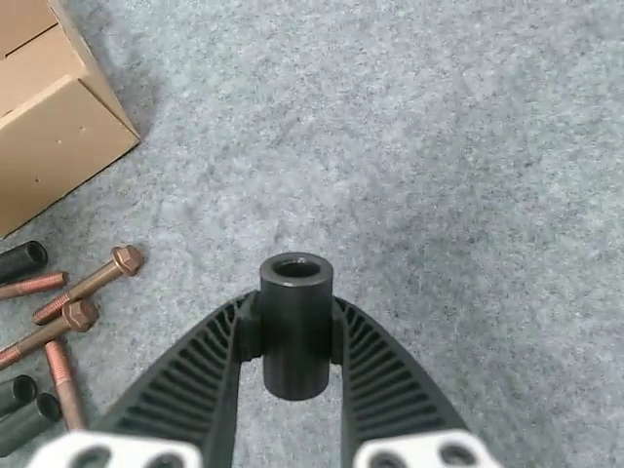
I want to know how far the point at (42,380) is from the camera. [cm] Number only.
25.8
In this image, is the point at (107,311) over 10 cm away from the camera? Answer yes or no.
Yes.
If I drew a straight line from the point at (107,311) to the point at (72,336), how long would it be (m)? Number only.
0.025
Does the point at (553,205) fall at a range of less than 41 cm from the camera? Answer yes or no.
Yes.
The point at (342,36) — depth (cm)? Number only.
31.7
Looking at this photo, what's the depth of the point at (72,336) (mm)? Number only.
266
